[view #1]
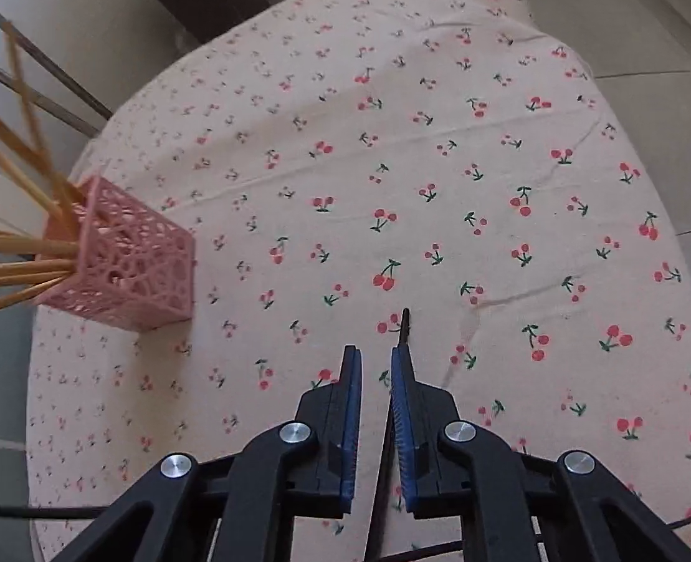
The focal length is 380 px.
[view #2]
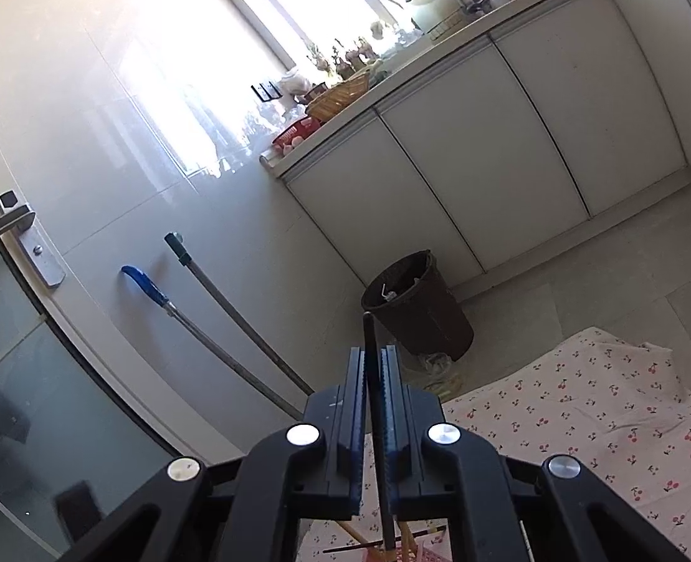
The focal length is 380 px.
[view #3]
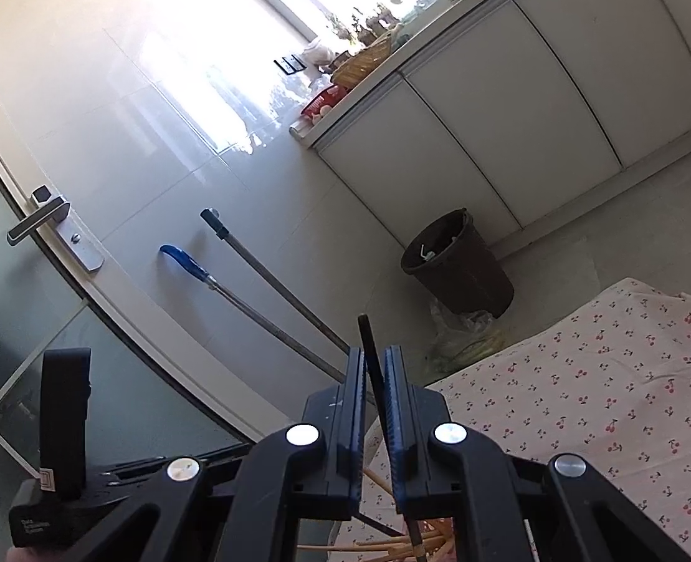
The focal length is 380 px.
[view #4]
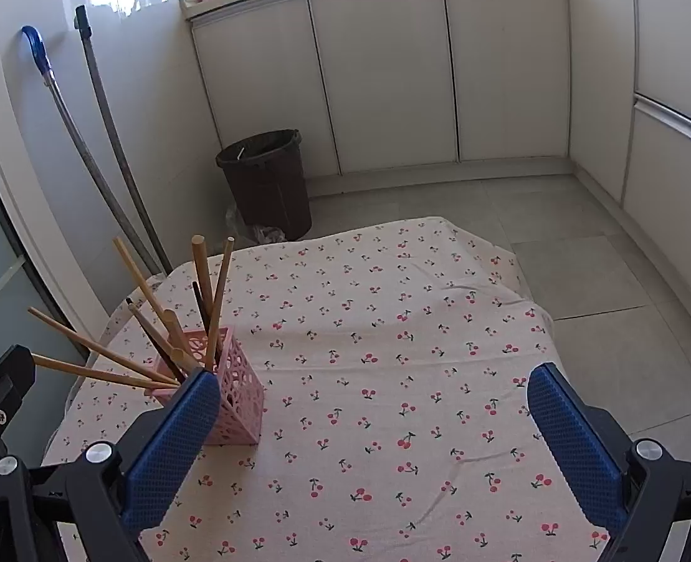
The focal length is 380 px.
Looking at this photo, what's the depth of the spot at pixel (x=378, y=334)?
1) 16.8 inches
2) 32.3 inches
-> 1) 16.8 inches
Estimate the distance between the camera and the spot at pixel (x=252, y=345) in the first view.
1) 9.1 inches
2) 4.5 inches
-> 1) 9.1 inches
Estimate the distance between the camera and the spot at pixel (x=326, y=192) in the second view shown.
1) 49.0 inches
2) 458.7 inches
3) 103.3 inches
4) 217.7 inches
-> 1) 49.0 inches
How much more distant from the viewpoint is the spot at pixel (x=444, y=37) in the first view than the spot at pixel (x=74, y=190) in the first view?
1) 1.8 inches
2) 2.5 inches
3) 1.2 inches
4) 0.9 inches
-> 2) 2.5 inches
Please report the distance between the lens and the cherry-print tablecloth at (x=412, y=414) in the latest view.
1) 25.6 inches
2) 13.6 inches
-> 2) 13.6 inches
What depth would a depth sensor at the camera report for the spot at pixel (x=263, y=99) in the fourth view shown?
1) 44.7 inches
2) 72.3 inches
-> 1) 44.7 inches
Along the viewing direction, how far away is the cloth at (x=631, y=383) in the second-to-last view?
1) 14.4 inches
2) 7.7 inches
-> 1) 14.4 inches
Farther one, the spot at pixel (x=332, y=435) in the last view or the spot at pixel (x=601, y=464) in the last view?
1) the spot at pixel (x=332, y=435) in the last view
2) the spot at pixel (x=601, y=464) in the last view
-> 1) the spot at pixel (x=332, y=435) in the last view
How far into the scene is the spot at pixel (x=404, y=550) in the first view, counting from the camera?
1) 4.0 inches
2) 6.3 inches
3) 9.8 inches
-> 2) 6.3 inches
